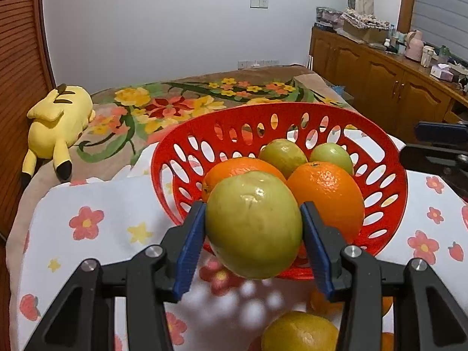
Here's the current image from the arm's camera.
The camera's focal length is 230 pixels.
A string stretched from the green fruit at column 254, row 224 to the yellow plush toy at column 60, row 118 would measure 88.6 centimetres.
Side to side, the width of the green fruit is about 4.6 centimetres.
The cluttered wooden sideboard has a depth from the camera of 137.1 centimetres.
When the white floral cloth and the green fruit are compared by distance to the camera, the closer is the green fruit.
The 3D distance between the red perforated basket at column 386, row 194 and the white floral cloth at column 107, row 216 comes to 32.5 centimetres.
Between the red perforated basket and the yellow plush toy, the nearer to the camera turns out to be the red perforated basket.
